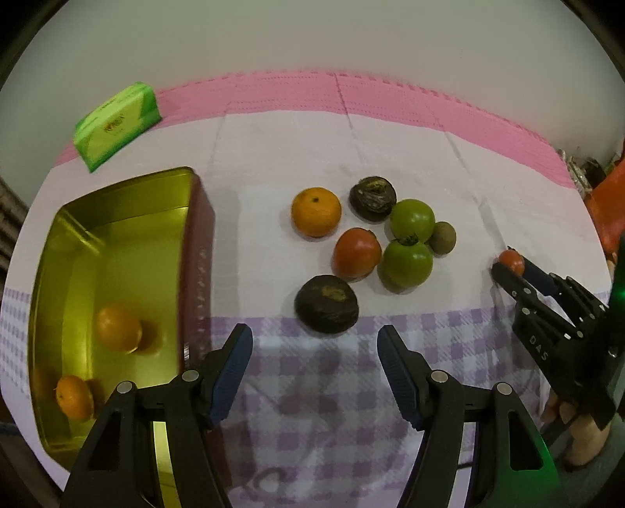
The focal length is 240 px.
What's the z-distance of the point at (304, 117) from the camera? Tell me briefly.

Roughly 9.8 in.

How far does the camera sit from the point at (446, 364)? Tell me briefly.

5.9 in or so.

Does the point at (159, 390) sit beyond the 5 in mark from the camera? (Y/N)

N

